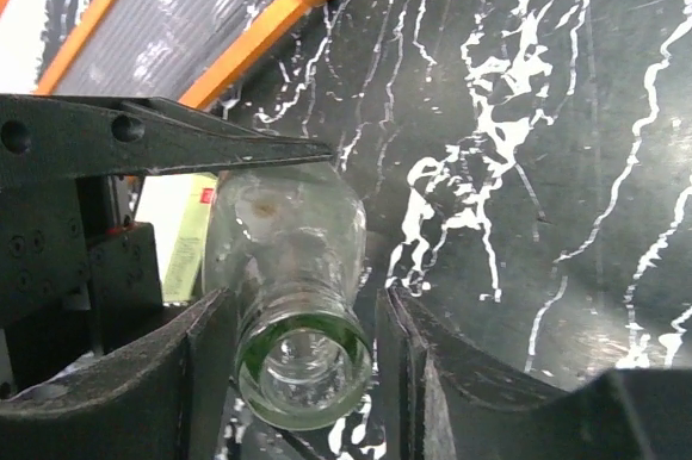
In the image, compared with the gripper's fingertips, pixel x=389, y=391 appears lower.
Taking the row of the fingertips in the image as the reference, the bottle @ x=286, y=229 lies above it.
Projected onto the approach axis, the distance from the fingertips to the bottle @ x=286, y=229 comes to 2.9 centimeters.
